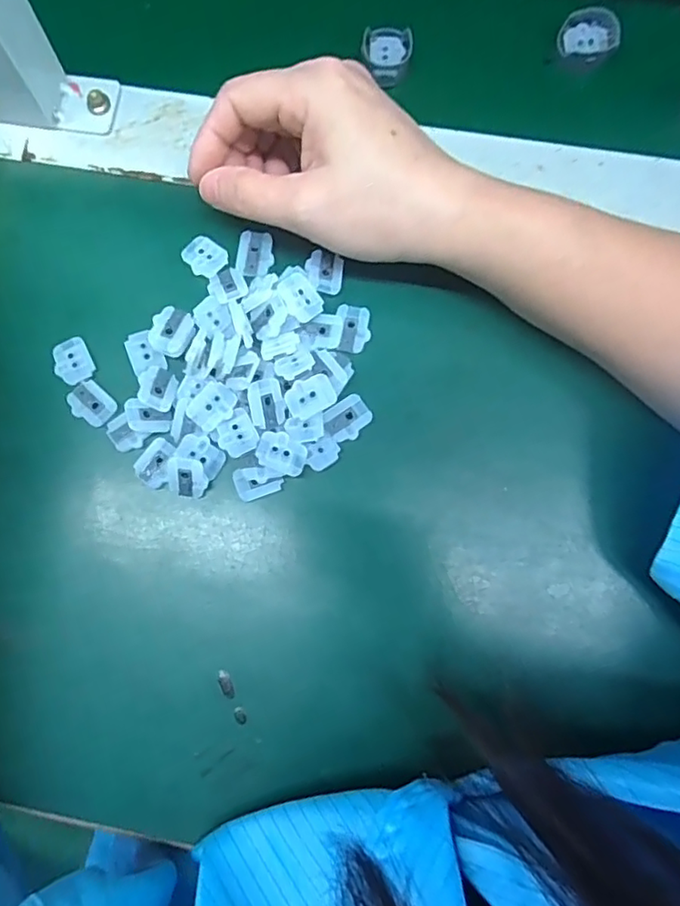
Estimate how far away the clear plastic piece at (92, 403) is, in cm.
26.9
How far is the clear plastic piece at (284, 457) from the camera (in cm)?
25.1
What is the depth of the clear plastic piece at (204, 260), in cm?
27.7
